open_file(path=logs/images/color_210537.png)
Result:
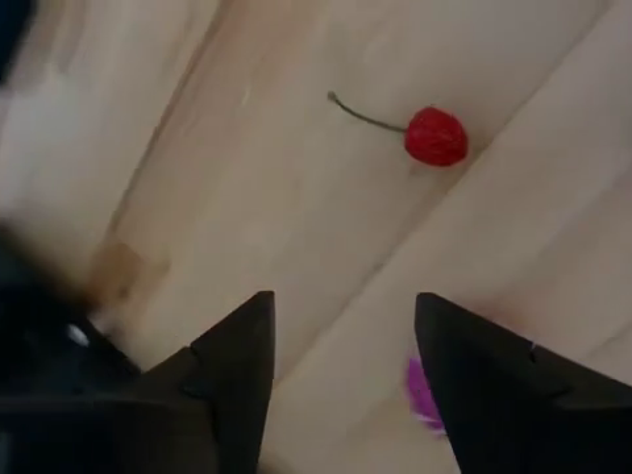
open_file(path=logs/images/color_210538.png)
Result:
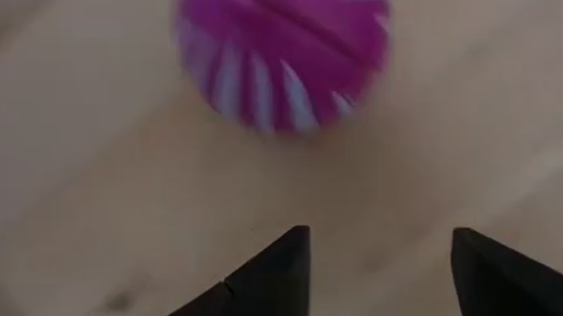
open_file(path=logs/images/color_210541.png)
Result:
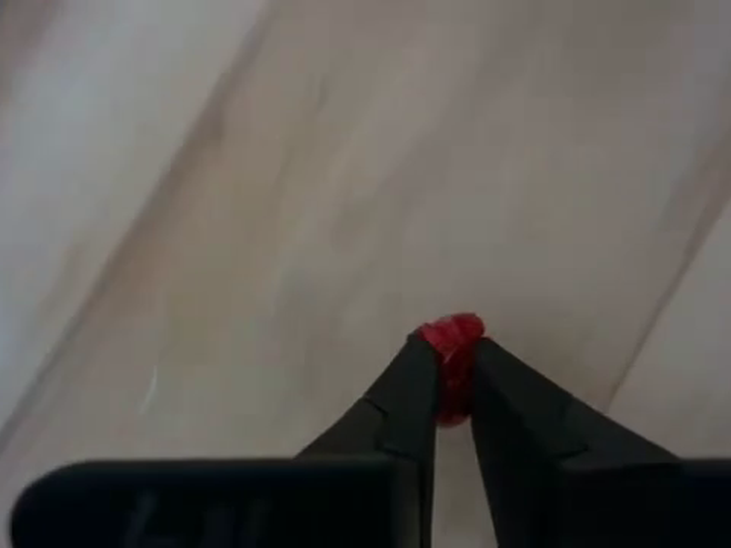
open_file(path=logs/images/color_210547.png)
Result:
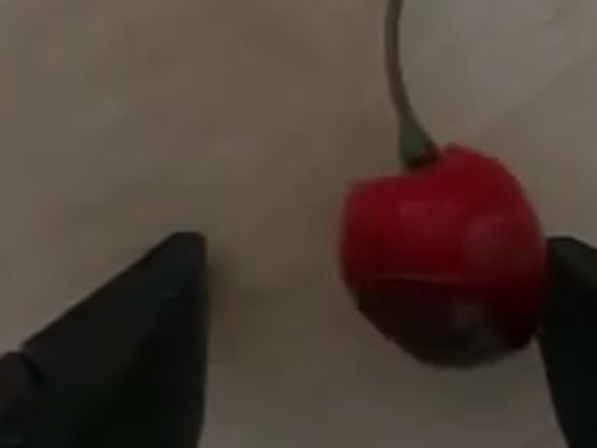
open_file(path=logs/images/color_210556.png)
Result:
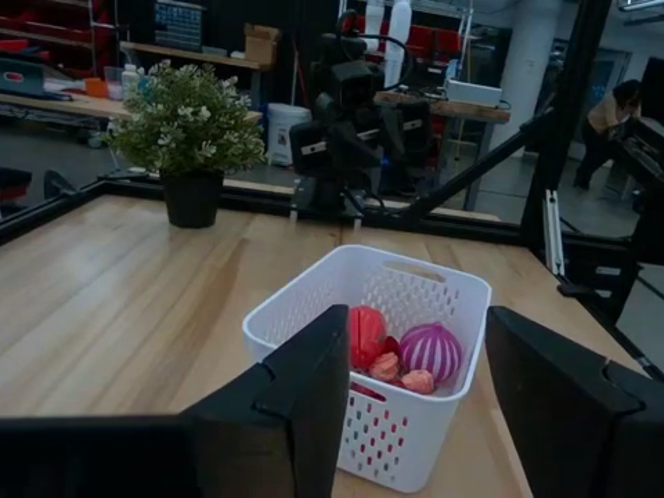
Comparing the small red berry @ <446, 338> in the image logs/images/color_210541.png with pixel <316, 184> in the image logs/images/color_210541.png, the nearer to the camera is the small red berry @ <446, 338> in the image logs/images/color_210541.png.
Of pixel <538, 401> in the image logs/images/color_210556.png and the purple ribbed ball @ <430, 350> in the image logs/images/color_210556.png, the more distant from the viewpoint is the purple ribbed ball @ <430, 350> in the image logs/images/color_210556.png.
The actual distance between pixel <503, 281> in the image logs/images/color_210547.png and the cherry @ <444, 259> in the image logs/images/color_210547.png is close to 0.3 inches.
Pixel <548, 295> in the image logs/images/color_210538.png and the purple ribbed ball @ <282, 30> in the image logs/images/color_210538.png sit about 3.5 inches from each other.
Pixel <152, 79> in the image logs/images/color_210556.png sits 23.9 inches from the camera.
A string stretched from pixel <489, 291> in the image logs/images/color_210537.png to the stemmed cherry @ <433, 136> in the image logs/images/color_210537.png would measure 3.2 inches.
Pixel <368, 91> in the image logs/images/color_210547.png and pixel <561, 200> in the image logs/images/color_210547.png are 1.2 inches apart.
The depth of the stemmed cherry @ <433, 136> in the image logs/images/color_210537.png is 7.3 inches.
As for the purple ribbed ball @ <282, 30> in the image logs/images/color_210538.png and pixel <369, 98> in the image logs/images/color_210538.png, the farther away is pixel <369, 98> in the image logs/images/color_210538.png.
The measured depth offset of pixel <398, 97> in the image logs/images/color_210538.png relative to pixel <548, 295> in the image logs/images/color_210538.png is 3.3 inches.
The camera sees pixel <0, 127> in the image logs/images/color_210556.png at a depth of 161.3 inches.
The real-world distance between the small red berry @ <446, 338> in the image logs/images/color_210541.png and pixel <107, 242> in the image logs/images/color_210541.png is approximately 4.6 inches.
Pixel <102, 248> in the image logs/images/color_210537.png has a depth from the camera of 10.9 inches.
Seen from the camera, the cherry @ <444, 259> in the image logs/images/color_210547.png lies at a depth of 4.0 inches.
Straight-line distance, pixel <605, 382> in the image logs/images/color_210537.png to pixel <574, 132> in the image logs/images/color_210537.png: 5.9 inches.
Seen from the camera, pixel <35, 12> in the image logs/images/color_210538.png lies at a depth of 6.8 inches.
